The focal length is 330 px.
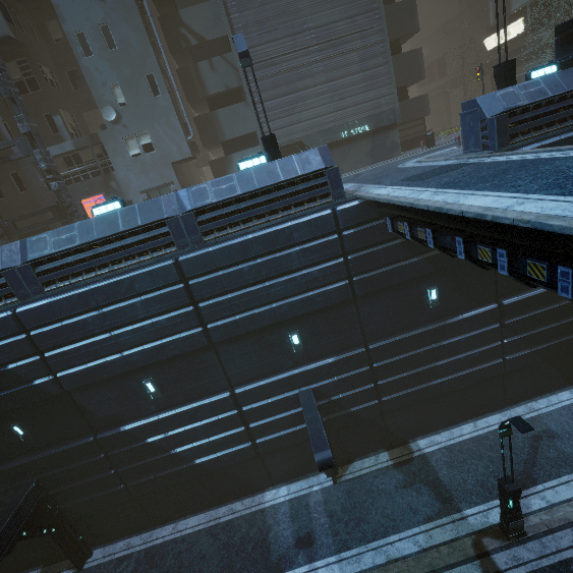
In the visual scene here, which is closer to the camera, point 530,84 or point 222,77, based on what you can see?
point 530,84

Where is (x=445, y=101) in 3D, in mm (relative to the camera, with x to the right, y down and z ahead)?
(22342, -26012, 45498)

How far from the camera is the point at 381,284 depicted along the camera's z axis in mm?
12897

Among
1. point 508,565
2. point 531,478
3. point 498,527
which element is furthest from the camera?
point 531,478

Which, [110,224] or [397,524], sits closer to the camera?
[110,224]

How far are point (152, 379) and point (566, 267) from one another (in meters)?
13.4

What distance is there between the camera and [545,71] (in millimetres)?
13042

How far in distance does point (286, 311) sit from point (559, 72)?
539 inches

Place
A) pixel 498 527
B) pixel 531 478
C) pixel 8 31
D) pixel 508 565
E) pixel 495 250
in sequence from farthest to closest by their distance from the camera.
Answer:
pixel 8 31, pixel 531 478, pixel 498 527, pixel 508 565, pixel 495 250

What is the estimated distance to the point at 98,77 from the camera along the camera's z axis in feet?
65.8

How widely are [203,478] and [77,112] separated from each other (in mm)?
26474

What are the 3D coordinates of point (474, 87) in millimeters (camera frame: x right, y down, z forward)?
(22978, -24302, 39447)

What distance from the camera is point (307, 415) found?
1252 centimetres

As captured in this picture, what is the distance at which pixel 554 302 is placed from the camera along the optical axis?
47.3 feet

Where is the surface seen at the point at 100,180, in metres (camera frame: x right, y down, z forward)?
(-12.50, -7.11, 21.87)

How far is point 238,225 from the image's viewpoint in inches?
477

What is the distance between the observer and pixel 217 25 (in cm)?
2118

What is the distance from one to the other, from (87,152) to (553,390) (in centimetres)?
3085

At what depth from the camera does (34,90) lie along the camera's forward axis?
21192 mm

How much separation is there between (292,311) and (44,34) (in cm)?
2708

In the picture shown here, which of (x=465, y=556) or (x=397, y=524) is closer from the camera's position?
(x=465, y=556)

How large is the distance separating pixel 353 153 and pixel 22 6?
2393cm

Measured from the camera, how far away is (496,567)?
35.3 ft
